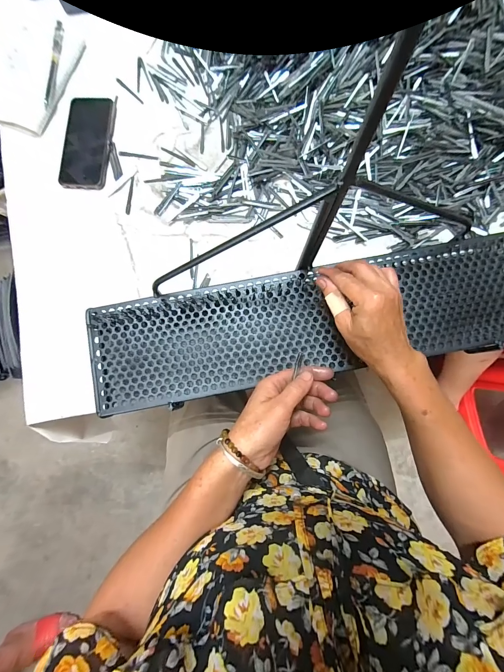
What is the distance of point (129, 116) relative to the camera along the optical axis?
507 millimetres

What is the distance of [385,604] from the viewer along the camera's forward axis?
0.626ft

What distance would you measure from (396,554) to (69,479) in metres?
1.116

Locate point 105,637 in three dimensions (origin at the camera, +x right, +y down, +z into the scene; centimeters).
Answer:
(-11.2, 23.0, 21.6)

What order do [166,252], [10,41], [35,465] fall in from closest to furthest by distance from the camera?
[166,252]
[10,41]
[35,465]

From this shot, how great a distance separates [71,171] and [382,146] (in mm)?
526

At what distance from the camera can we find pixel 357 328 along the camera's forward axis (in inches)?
11.59

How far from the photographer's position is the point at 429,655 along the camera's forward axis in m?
0.161

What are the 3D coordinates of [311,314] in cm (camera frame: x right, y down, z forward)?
(7.8, -2.8, 37.1)

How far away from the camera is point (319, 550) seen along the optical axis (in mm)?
225

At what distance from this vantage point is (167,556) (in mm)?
267

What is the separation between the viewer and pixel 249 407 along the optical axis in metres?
0.291

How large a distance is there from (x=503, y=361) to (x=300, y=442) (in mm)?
641

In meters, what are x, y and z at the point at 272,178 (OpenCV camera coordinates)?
(0.033, -0.260, 0.469)

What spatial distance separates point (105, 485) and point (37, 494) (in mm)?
220

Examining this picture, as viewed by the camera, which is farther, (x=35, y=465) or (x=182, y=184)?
(x=35, y=465)

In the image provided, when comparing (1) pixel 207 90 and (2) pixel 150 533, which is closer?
(2) pixel 150 533

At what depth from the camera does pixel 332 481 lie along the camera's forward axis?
371 mm

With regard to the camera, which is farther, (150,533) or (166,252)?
(166,252)

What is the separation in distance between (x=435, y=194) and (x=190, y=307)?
1.393 ft

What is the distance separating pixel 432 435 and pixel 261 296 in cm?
24.5

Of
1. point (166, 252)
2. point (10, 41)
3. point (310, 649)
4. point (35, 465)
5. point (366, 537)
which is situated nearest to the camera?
point (310, 649)

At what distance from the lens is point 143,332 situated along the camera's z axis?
1.229ft
